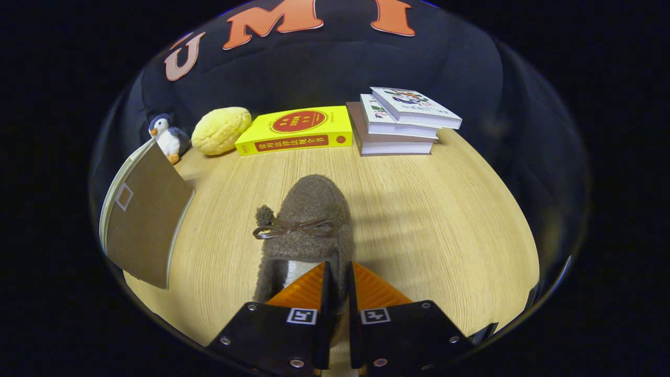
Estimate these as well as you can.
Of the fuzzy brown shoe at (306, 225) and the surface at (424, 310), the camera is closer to the surface at (424, 310).
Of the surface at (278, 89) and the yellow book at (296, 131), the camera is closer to the yellow book at (296, 131).
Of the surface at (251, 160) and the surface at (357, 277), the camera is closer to the surface at (357, 277).
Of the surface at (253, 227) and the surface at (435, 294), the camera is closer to the surface at (435, 294).
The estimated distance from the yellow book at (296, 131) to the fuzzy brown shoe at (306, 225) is 272 mm.
